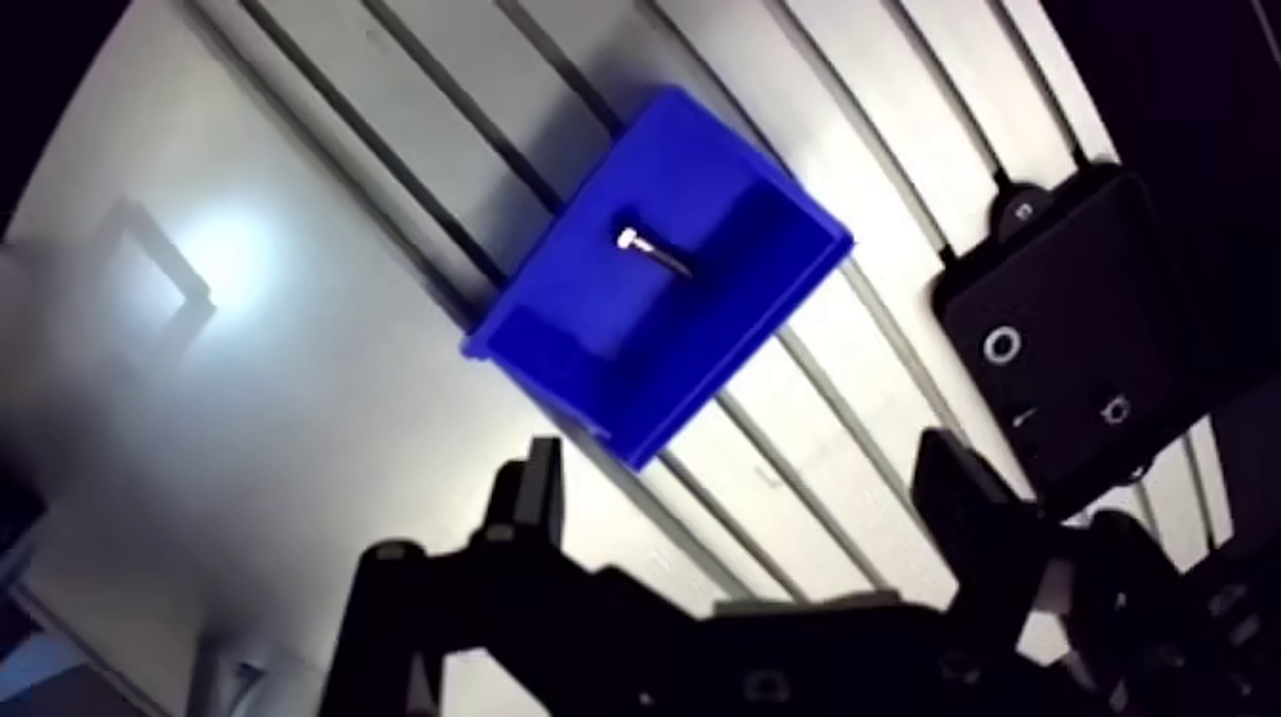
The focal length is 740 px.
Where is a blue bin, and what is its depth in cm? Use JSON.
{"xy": [620, 336], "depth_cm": 39.8}
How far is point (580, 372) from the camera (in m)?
0.391
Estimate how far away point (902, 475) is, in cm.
42.7
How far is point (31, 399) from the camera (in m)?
0.436
